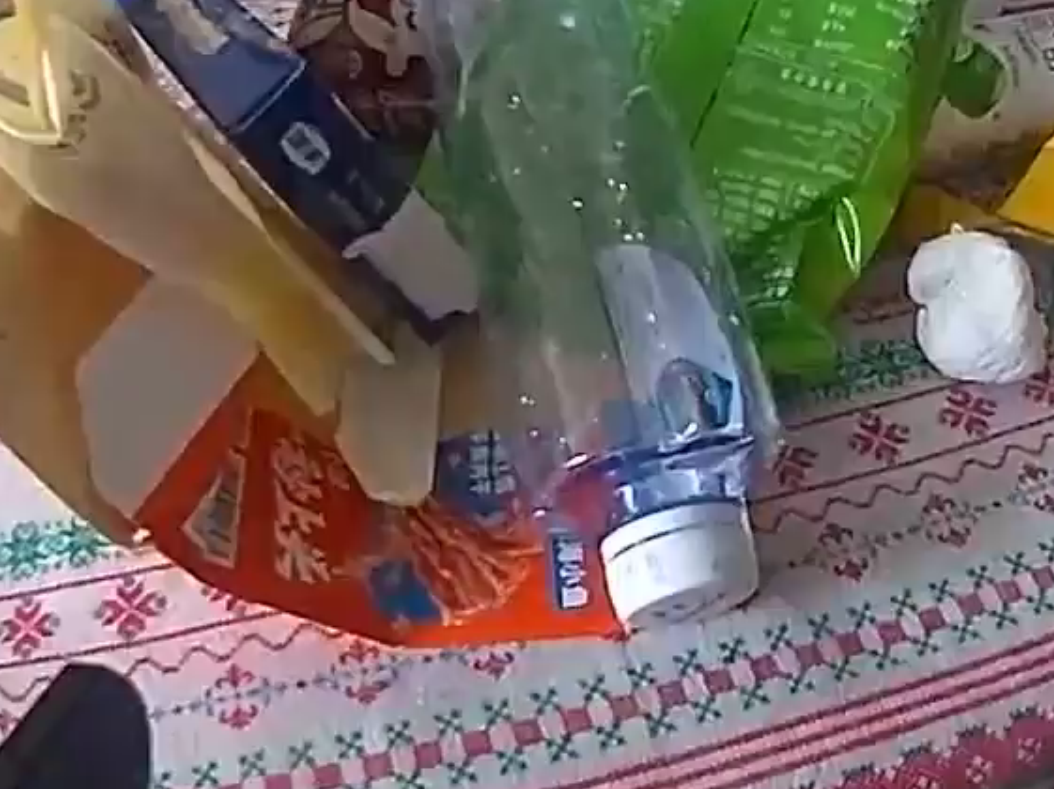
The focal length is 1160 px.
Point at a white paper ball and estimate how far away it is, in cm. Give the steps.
Location: (974, 307)
Edge pixels: (964, 230), (989, 384)
Size in the image = sqrt((989 - 964)^2 + (384 - 230)^2) = 156 px
Physical size: about 4.4 cm
Depth = focal length * physical size / size in the image = 1160 * 4.4 / 156 = 32.7 cm
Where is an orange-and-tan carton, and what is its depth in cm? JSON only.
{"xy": [232, 466], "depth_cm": 24.5}
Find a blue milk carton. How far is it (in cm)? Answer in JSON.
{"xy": [250, 109], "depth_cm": 23.7}
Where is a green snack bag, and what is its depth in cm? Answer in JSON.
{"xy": [795, 72], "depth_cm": 33.4}
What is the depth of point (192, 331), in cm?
24.0
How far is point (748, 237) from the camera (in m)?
0.316
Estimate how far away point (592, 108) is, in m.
0.281
